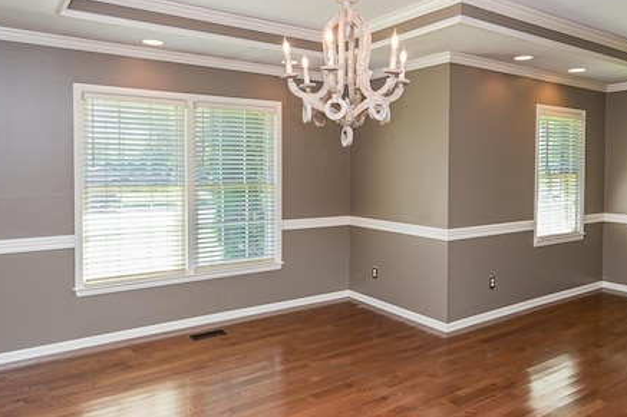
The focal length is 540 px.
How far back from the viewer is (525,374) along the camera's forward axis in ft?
12.1

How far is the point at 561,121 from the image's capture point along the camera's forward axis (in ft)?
18.6

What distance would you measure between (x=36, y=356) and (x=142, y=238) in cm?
119

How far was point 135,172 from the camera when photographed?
15.1ft

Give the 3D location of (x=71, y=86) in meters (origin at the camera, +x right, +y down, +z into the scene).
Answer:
(-1.83, -0.92, 4.32)

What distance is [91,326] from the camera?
446 centimetres

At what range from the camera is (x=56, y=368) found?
4002mm

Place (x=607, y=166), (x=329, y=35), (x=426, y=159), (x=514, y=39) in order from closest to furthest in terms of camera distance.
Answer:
1. (x=329, y=35)
2. (x=514, y=39)
3. (x=426, y=159)
4. (x=607, y=166)

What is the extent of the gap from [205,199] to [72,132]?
119 centimetres

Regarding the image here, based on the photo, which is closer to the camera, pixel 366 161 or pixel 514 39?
pixel 514 39

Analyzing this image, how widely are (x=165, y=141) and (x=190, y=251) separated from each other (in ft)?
3.21

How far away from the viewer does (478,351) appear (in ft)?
13.8

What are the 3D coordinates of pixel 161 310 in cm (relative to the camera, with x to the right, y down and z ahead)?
(-132, 90, 478)

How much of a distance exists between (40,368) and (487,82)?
4334 mm

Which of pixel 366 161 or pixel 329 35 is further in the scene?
pixel 366 161

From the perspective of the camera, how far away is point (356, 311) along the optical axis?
17.8ft

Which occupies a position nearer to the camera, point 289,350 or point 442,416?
point 442,416

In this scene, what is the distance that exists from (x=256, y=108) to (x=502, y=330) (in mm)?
3062

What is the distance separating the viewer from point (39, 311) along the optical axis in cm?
426

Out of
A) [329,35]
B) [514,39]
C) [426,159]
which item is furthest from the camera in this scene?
[426,159]

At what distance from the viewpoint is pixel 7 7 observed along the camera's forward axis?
140 inches

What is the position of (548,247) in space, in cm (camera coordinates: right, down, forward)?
(250, 41, 557)

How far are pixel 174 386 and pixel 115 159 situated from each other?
1911 millimetres
